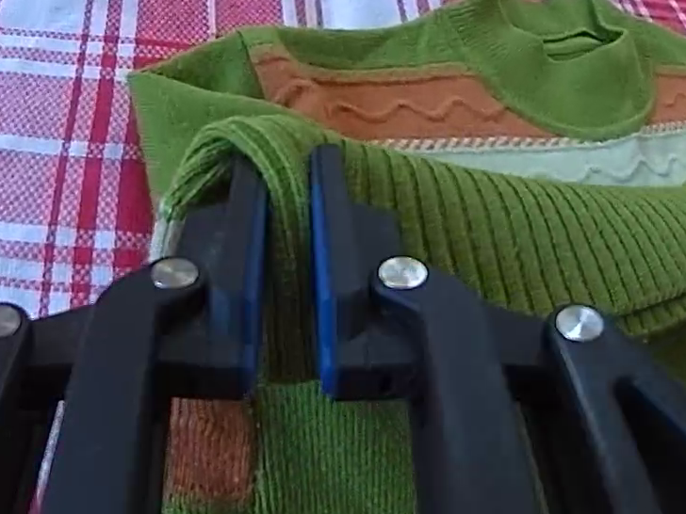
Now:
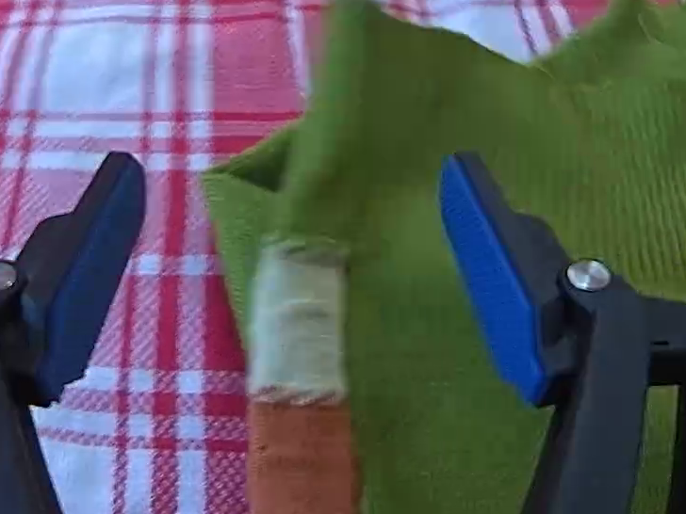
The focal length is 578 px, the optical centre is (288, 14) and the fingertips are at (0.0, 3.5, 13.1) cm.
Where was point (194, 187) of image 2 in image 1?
[119, 93]
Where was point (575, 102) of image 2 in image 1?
[435, 65]
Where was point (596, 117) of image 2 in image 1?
[449, 76]
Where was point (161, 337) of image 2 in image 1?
[83, 204]
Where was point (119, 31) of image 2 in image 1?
out of view
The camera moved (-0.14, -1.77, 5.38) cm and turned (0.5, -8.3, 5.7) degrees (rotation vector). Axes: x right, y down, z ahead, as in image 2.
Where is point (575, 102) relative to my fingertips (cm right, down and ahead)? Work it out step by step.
Same point in image 1: (435, 65)
Lens distortion: too large to triangulate
Estimated depth ≈ 19.3 cm
Right of the camera ≈ 10.6 cm
Down from the camera ≈ 3.2 cm
From the fingertips = (right, down, depth) − fingertips = (10.6, 3.2, 19.3) − (0.0, 3.5, 13.1) = (10.6, -0.3, 6.2) cm
Would closing now pinch that exact spot? no
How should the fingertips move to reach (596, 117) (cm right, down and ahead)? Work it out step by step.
Same point in image 1: (449, 76)
Lens distortion: too large to triangulate
Estimated depth ≈ 18.6 cm
Right of the camera ≈ 11.2 cm
Down from the camera ≈ 3.7 cm
From the fingertips = (right, down, depth) − fingertips = (11.2, 3.7, 18.6) − (0.0, 3.5, 13.1) = (11.2, 0.2, 5.5) cm
Would closing now pinch that exact spot? no
